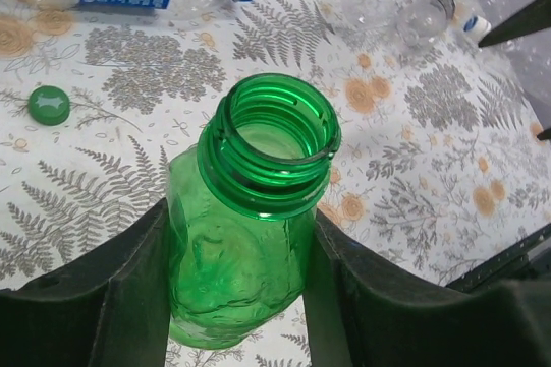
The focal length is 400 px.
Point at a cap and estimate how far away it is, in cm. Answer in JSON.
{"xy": [49, 103], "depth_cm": 30.4}
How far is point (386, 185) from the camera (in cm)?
44.7
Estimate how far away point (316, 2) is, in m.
0.50
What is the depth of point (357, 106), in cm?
46.8
